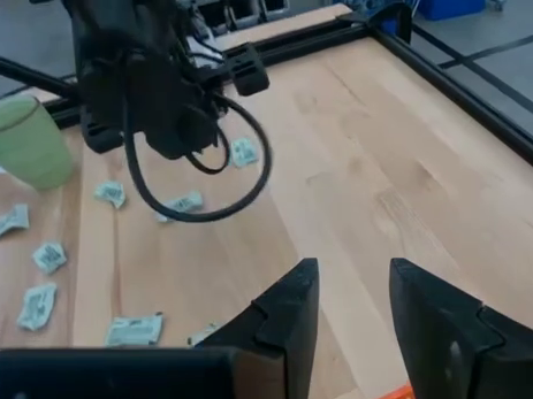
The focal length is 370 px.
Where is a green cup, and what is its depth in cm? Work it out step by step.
Pixel: (10, 128)
Opposite edges: (7, 172), (34, 98)
Apparent span = √((34 - 7)² + (172 - 98)²) = 79 px
True span ≈ 10.2 cm
Distance = focal length × true span / apparent span = 370 × 10.2 / 79 = 47.8 cm
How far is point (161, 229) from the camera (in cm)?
44.0
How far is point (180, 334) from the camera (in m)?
0.35
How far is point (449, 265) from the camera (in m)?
0.37
